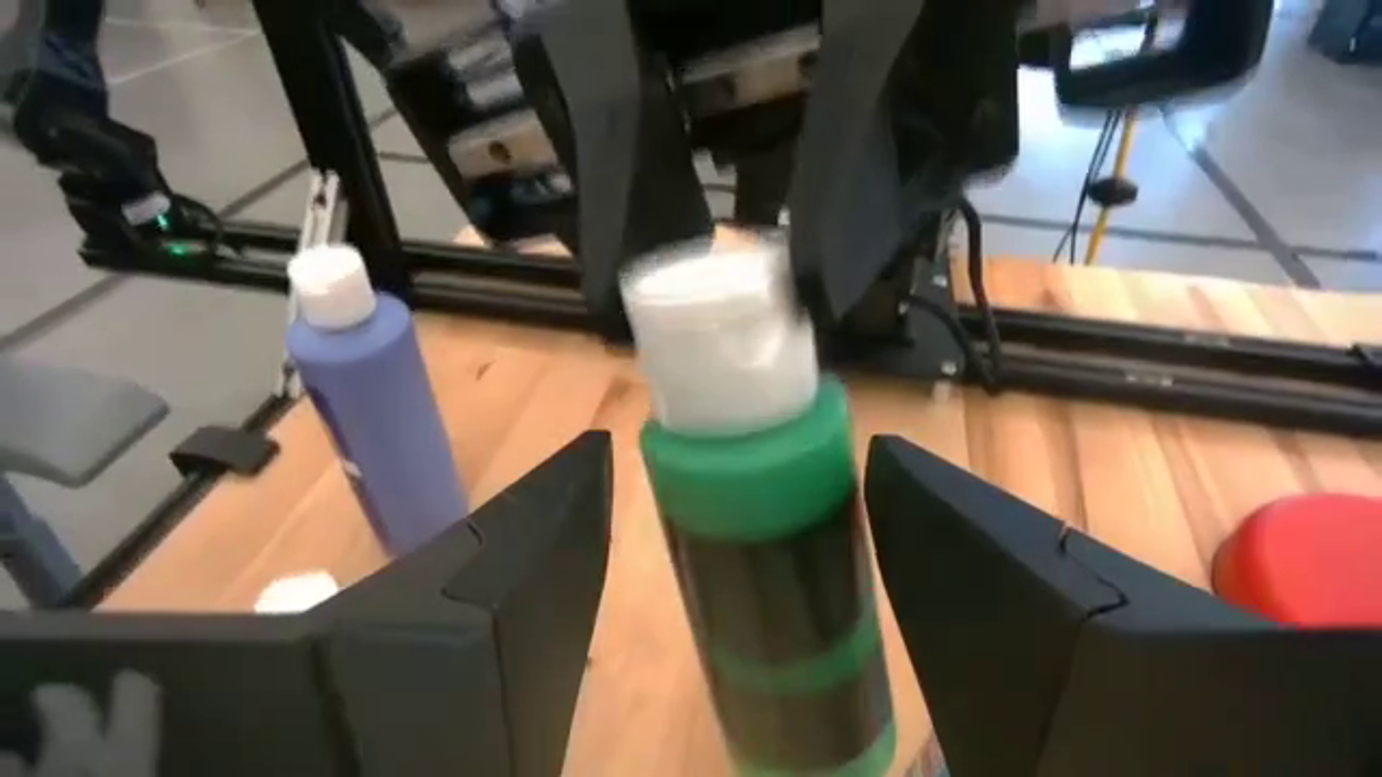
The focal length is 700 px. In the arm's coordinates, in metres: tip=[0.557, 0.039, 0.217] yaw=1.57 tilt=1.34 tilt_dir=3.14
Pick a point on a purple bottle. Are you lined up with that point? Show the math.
Purple bottle: at (353, 337)
Where the gripper would land if lowered straight down: (753, 510)
Error right in the image ≈ -0.144 m
Error up in the image ≈ 0.164 m
Image right, in the arm's axes = (cos(yaw), sin(yaw)) = (cos(1.57), sin(1.57)) = (0.001, 1.000)
Image up, in the arm's axes = (-sin(yaw), cos(yaw)) = (-1.000, 0.001)
Move = error right * image right + error up * image up = -0.144 * (0.001, 1.000) + 0.164 * (-1.000, 0.001) = (-0.164, -0.144) m
New position = tip + move = (0.557, 0.039) + (-0.164, -0.144) = (0.393, -0.105) m
Length of the move = sqrt((-0.164)^2 + (-0.144)^2) = 0.218 m
Lined up (within 0.02 m)? 0.218 >= 0.02, so no
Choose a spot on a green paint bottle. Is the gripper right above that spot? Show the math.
Green paint bottle: at (746, 432)
Where the gripper would land if lowered straight down: (753, 510)
Error right in the image ≈ -0.002 m
Error up in the image ≈ 0.001 m
Image right, in the arm's axes = (cos(yaw), sin(yaw)) = (cos(1.57), sin(1.57)) = (0.001, 1.000)
Image up, in the arm's axes = (-sin(yaw), cos(yaw)) = (-1.000, 0.001)
Move = error right * image right + error up * image up = -0.002 * (0.001, 1.000) + 0.001 * (-1.000, 0.001) = (-0.001, -0.002) m
New position = tip + move = (0.557, 0.039) + (-0.001, -0.002) = (0.556, 0.037) m
Length of the move = sqrt((-0.001)^2 + (-0.002)^2) = 0.002 m
Lined up (within 0.02 m)? 0.002 < 0.02, so yes
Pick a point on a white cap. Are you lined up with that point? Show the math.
White cap: at (329, 279)
Where the gripper would land if lowered straight down: (753, 510)
Error right in the image ≈ -0.149 m
Error up in the image ≈ 0.167 m
Image right, in the arm's axes = (cos(yaw), sin(yaw)) = (cos(1.57), sin(1.57)) = (0.001, 1.000)
Image up, in the arm's axes = (-sin(yaw), cos(yaw)) = (-1.000, 0.001)
Move = error right * image right + error up * image up = -0.149 * (0.001, 1.000) + 0.167 * (-1.000, 0.001) = (-0.167, -0.149) m
New position = tip + move = (0.557, 0.039) + (-0.167, -0.149) = (0.390, -0.110) m
Length of the move = sqrt((-0.167)^2 + (-0.149)^2) = 0.224 m
Lined up (within 0.02 m)? 0.224 >= 0.02, so no
